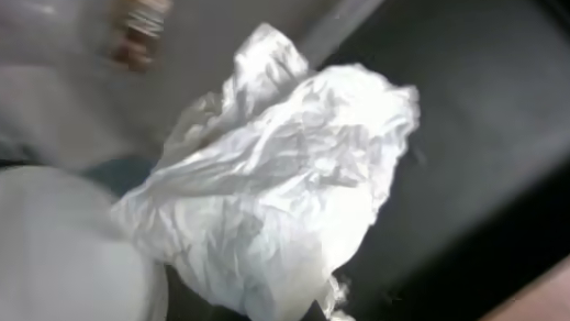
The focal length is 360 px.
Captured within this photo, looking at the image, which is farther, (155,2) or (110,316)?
(110,316)

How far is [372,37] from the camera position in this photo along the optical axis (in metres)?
0.238

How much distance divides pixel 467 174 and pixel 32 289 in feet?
1.195

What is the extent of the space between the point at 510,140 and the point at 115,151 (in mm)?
278

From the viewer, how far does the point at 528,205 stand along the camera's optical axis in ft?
0.821

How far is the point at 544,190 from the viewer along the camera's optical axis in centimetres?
24.8

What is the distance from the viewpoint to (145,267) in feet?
0.939

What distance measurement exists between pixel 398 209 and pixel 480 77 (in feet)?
0.340

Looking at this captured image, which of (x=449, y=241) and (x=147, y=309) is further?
(x=147, y=309)

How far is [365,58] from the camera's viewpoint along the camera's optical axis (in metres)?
0.241

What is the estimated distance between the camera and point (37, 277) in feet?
0.981

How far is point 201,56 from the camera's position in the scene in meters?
0.250

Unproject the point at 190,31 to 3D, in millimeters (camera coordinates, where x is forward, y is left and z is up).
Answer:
(247, 68, 92)

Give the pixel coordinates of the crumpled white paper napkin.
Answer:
(281,180)

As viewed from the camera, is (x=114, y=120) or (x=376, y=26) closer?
(x=376, y=26)

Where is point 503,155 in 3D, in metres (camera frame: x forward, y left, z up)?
(0.246, -0.147, 0.004)

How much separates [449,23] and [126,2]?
0.733 feet

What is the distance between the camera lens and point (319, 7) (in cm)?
23.7
